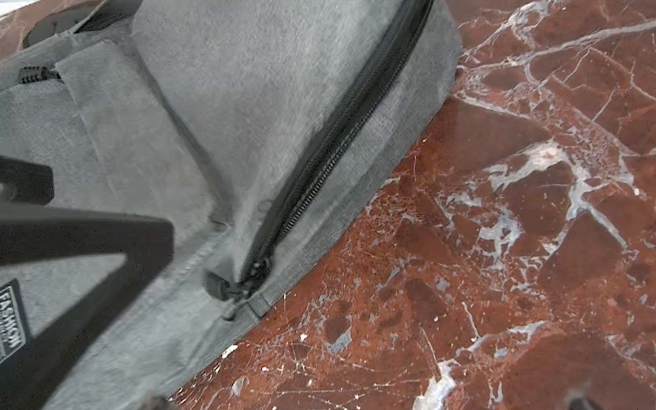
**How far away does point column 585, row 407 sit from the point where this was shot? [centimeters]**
Its depth is about 8.5 cm.

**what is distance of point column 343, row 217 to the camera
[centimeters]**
22.8 cm, roughly.

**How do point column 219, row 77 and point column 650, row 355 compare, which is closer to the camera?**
Point column 650, row 355 sits closer.

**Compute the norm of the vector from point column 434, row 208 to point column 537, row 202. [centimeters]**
Looks like 6.5 cm.

